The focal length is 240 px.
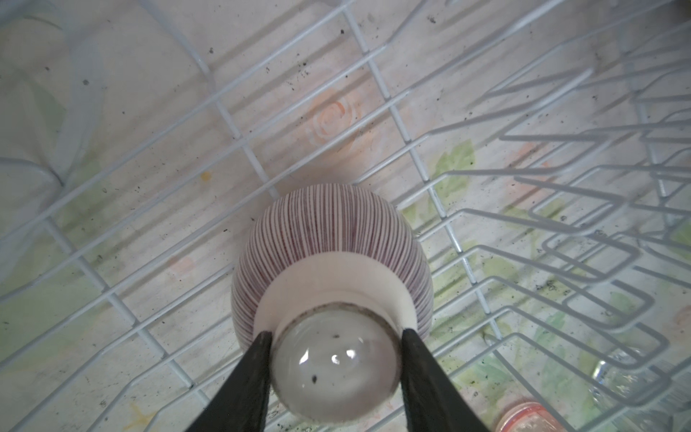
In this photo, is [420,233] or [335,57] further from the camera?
[420,233]

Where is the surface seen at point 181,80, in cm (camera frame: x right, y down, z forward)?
(-9.2, -7.0, 14.4)

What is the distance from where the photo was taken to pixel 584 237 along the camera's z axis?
197 millimetres

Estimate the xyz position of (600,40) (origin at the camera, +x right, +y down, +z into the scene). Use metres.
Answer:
(0.184, -0.109, 0.169)

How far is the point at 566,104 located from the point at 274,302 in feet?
0.758

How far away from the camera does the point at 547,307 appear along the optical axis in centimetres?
20.6

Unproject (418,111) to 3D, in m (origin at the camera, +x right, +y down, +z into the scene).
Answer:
(0.055, -0.060, 0.163)

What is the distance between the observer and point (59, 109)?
0.139m

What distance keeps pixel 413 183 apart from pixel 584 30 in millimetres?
152

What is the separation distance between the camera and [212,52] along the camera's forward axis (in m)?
0.143

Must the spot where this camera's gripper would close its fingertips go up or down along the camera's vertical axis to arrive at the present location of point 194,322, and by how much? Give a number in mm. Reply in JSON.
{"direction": "down", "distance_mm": 24}

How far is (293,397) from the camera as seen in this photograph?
0.087m

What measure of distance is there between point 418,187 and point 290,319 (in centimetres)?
12.6

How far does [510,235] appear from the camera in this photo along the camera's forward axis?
18.8 cm

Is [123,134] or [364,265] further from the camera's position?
[123,134]

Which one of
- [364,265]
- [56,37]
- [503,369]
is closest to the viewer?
[364,265]

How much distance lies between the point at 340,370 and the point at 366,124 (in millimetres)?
130

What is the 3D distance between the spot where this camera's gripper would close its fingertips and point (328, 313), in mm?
21

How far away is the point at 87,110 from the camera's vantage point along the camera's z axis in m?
0.141

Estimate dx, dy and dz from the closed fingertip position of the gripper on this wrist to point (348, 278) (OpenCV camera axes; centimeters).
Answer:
(0.5, -2.5, 0.1)

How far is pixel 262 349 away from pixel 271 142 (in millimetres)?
112

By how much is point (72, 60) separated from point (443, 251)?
258mm

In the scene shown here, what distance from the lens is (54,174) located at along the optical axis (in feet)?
0.475

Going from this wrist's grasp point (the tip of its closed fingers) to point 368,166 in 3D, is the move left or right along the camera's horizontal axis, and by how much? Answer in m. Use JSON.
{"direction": "right", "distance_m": 0.022}

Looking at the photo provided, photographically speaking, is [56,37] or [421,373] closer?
[421,373]

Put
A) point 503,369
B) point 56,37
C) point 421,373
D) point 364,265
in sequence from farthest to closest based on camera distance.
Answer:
point 503,369 > point 56,37 > point 364,265 > point 421,373

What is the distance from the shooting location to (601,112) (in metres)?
0.179
